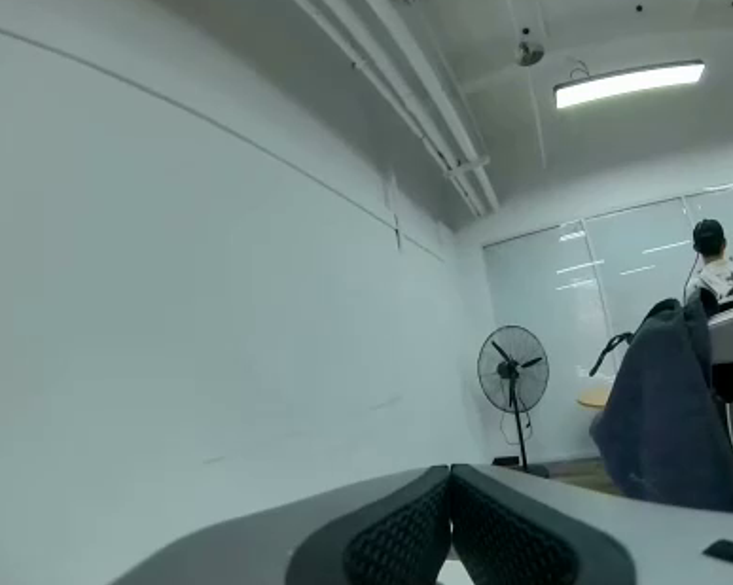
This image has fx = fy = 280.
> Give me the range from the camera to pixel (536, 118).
1850 millimetres.
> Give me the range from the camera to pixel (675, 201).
1732 millimetres.
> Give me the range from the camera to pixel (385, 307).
1595 millimetres.
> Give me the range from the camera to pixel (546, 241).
2460 millimetres.
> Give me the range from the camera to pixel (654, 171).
1877 millimetres.
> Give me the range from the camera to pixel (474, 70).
2044 millimetres.
